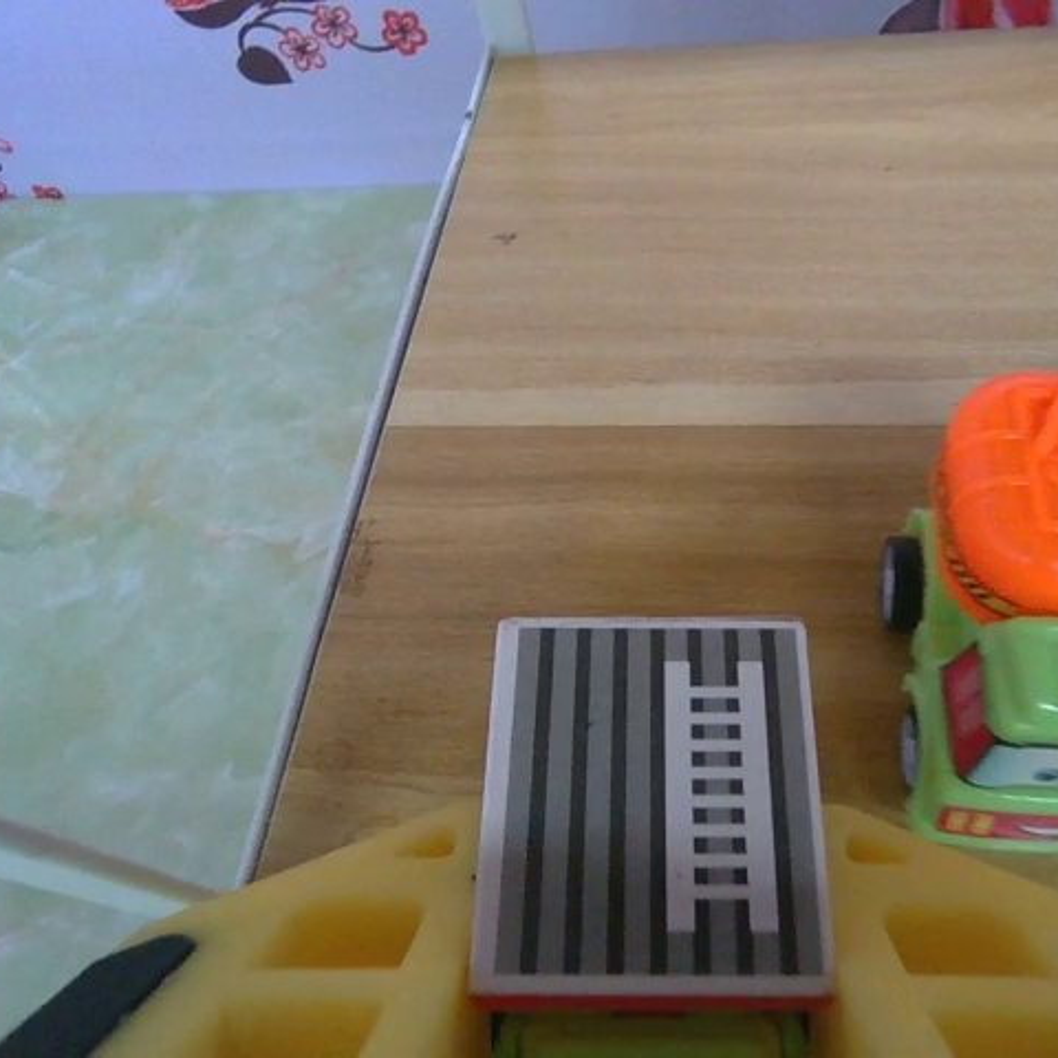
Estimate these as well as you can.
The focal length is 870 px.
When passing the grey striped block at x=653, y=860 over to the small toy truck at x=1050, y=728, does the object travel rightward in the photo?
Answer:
Yes
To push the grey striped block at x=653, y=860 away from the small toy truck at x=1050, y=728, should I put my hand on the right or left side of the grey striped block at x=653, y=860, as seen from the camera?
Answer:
Right
